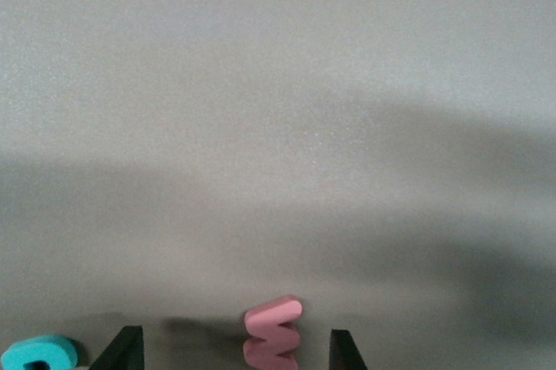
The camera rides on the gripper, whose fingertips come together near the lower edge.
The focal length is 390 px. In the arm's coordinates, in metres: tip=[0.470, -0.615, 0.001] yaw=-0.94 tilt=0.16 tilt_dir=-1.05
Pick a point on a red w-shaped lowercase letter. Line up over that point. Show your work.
Red w-shaped lowercase letter: at (275, 336)
Going straight down, the gripper lands at: (234, 345)
Gap right in the picture ~ 0.017 m
Gap up in the picture ~ 0.006 m
Picture right, in the arm's axes = (cos(yaw), sin(yaw)) = (cos(-0.94), sin(-0.94)) = (0.590, -0.808)
Picture up, in the arm's axes = (-sin(yaw), cos(yaw)) = (0.808, 0.590)
Move = gap right * picture right + gap up * picture up = 0.017 * (0.590, -0.808) + 0.006 * (0.808, 0.590) = (0.015, -0.010) m
New position = tip + move = (0.470, -0.615) + (0.015, -0.010) = (0.485, -0.625) m
Length of the move = sqrt(0.015**2 + (-0.010)**2) = 0.018 m
Lined up already (within 0.02 m)? 0.018 < 0.02, so yes
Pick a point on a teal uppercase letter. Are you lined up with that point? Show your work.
Teal uppercase letter: at (36, 364)
Going straight down, the gripper lands at: (234, 345)
Gap right in the picture ~ -0.082 m
Gap up in the picture ~ 0.000 m
Picture right, in the arm's axes = (cos(yaw), sin(yaw)) = (cos(-0.94), sin(-0.94)) = (0.590, -0.808)
Picture up, in the arm's axes = (-sin(yaw), cos(yaw)) = (0.808, 0.590)
Move = gap right * picture right + gap up * picture up = -0.082 * (0.590, -0.808) + 0.000 * (0.808, 0.590) = (-0.048, 0.066) m
New position = tip + move = (0.470, -0.615) + (-0.048, 0.066) = (0.422, -0.549) m
Length of the move = sqrt((-0.048)**2 + 0.066**2) = 0.082 m
Lined up (within 0.02 m)? 0.082 >= 0.02, so no
